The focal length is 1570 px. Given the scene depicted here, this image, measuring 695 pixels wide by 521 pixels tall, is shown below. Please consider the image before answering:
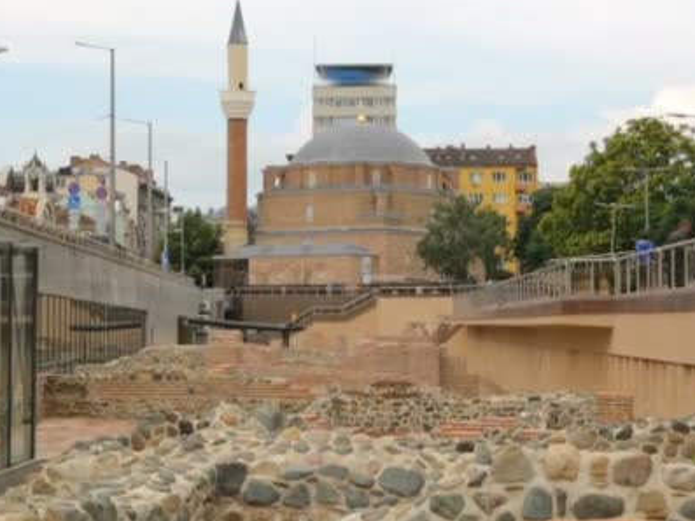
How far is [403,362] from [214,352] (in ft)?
32.8

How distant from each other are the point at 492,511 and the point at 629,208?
6060 cm

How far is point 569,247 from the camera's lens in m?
74.1

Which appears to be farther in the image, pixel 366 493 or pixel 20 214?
pixel 20 214

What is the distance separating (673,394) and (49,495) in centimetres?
1609

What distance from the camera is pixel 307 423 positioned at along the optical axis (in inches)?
761

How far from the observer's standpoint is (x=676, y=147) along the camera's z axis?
7024cm

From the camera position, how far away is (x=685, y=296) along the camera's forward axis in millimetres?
24420

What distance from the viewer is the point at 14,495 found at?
14.1 m

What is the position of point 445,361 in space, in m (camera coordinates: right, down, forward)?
(3.68, 3.78, 59.07)

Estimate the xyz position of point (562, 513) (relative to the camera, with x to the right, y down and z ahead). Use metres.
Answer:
(1.14, 1.34, 8.37)

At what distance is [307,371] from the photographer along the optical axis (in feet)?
133

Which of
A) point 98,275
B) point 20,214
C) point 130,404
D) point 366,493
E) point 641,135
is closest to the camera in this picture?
point 366,493

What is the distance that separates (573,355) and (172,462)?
26337mm

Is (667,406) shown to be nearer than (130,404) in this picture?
Yes

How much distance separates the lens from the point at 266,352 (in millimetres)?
45069

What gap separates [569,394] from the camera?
95.0 feet

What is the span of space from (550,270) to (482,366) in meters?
21.3

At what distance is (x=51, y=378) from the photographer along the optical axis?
3621cm

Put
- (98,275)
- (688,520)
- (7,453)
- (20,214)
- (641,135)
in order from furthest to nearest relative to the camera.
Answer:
1. (641,135)
2. (98,275)
3. (20,214)
4. (7,453)
5. (688,520)

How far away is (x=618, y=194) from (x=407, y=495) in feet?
200

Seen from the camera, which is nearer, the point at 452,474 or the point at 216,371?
the point at 452,474

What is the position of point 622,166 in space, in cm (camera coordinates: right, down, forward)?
(1223, -417, 7029)
